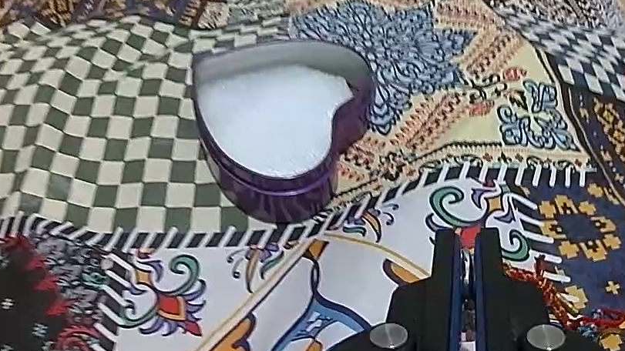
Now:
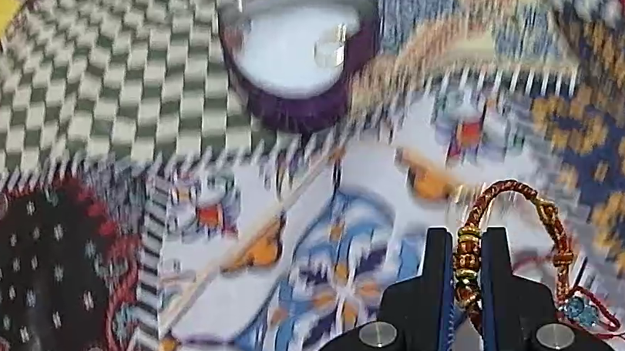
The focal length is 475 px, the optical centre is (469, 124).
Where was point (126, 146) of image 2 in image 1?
[84, 210]
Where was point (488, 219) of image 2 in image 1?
hidden
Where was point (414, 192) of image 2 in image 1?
hidden
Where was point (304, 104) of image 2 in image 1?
[281, 184]
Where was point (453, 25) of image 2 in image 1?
[453, 99]
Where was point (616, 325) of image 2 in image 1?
out of view
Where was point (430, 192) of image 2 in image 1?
hidden
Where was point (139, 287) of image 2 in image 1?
out of view
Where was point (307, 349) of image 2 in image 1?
out of view
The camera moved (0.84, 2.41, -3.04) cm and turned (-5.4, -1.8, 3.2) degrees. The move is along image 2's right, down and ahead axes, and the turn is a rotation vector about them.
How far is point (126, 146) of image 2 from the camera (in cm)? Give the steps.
Match in image 1: (84, 210)
Lens distortion: too large to triangulate
Depth by eye ≈ 21.9 cm
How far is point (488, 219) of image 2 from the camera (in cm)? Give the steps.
Match in image 1: hidden, so can't triangulate
Depth by eye ≈ 19.7 cm
